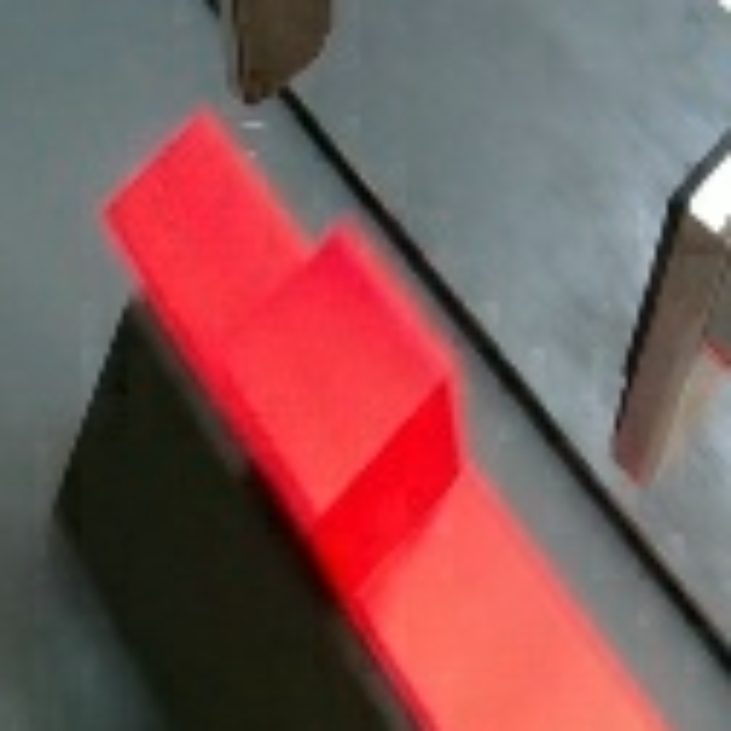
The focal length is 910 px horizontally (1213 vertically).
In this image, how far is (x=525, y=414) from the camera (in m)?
0.402

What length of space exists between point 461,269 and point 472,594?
26.7cm

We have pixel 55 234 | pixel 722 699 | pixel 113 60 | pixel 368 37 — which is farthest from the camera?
pixel 368 37

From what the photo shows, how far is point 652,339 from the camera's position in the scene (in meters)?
0.114

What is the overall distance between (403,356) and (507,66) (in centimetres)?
34.3

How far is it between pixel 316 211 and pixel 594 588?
17.6 cm

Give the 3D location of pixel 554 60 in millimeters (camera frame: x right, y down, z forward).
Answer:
(97, -117, 465)

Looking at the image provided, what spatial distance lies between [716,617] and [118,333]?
0.857 feet

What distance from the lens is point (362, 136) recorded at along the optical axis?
462mm

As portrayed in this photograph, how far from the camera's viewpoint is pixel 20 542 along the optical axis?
207 millimetres

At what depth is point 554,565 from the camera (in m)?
0.331

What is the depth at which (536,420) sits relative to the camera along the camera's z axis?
0.402 m

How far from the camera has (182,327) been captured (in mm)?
198

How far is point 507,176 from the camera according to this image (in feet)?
1.454

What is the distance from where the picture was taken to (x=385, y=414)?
0.147 meters

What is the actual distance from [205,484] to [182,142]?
0.065 metres

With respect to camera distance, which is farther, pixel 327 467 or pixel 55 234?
pixel 55 234

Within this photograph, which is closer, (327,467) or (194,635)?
(327,467)

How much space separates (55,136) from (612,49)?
0.915 ft

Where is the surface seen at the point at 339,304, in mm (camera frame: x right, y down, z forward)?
(-4, -8, 156)

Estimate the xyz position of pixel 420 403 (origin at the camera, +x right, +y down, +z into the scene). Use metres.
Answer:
(0.009, 0.005, 0.147)

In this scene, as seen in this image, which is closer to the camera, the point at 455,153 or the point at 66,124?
the point at 66,124

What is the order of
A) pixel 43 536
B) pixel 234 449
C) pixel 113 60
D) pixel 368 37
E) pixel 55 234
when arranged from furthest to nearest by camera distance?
pixel 368 37, pixel 113 60, pixel 55 234, pixel 43 536, pixel 234 449
